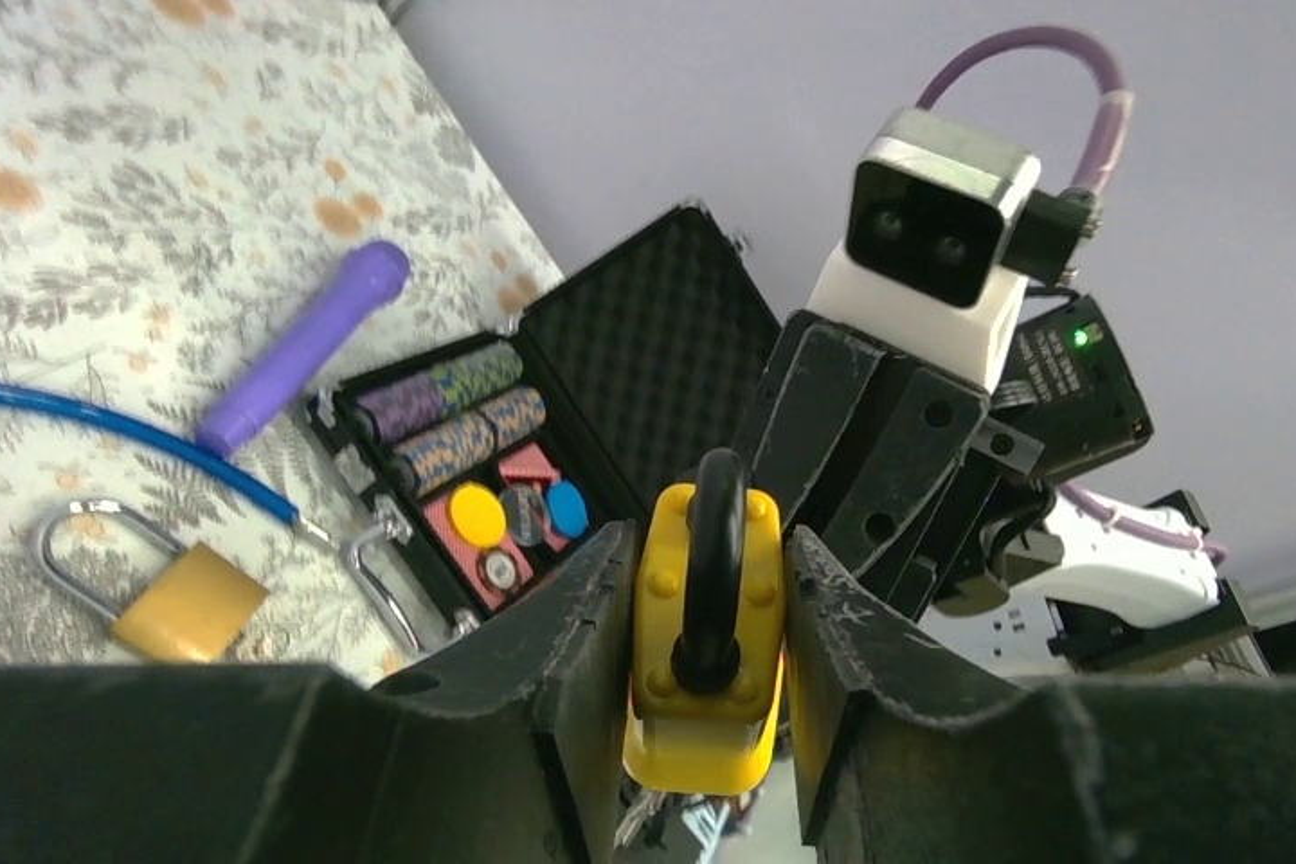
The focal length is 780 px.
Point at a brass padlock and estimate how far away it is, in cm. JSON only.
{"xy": [182, 621], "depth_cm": 41.5}
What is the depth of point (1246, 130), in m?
0.649
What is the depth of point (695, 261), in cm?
69.8
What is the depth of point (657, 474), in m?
0.735
